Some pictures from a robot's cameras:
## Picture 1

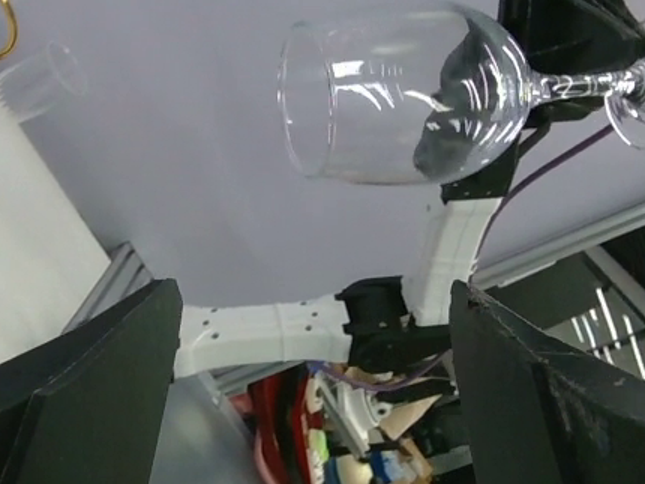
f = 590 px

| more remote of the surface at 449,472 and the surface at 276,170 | surface at 449,472 |
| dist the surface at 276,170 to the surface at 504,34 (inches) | 25.9 |
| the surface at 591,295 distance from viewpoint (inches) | 42.5 |
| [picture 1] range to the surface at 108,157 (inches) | 34.4 |
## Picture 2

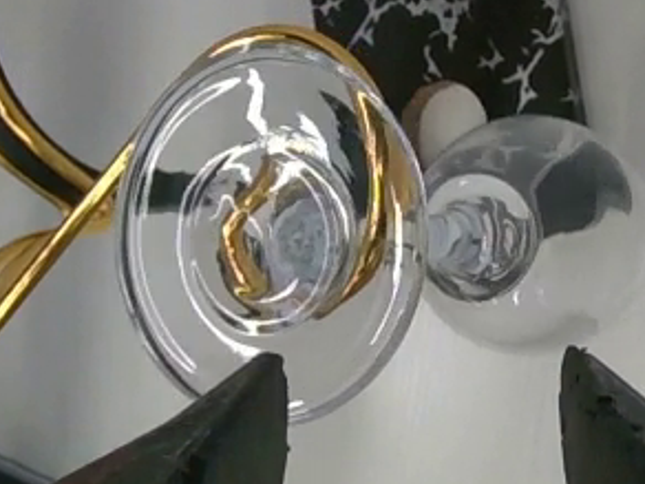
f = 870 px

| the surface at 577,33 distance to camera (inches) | 16.3 |
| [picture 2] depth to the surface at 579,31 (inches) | 16.2 |
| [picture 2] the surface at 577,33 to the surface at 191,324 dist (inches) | 12.1 |
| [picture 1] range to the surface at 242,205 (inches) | 35.8 |
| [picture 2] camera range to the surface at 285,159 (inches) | 6.4 |
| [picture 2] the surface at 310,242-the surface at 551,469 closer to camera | surface at 310,242 |
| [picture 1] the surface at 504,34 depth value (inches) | 9.5 |
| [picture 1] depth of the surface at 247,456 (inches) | 40.1 |
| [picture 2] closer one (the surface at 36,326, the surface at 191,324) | surface at 191,324 |
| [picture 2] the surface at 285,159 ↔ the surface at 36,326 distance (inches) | 21.5 |
